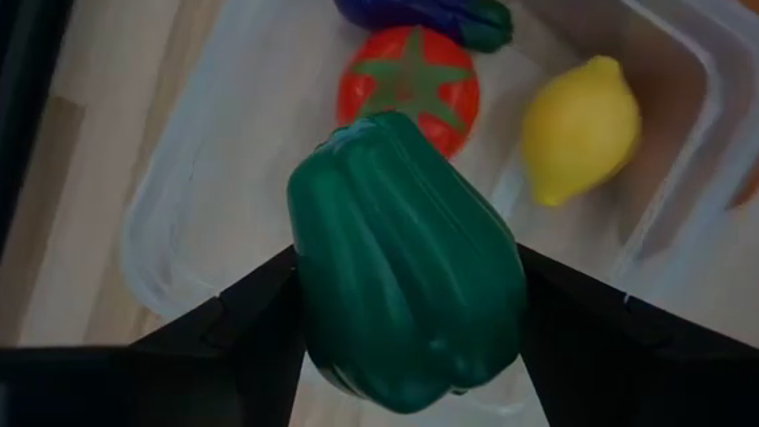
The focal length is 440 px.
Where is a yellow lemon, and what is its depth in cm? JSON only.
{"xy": [578, 126], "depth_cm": 16.3}
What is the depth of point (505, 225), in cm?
7.9
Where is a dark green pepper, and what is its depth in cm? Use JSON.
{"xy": [403, 267], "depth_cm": 6.9}
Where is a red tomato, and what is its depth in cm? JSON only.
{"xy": [412, 79], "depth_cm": 14.3}
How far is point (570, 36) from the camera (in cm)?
18.7
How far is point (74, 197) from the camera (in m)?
0.183
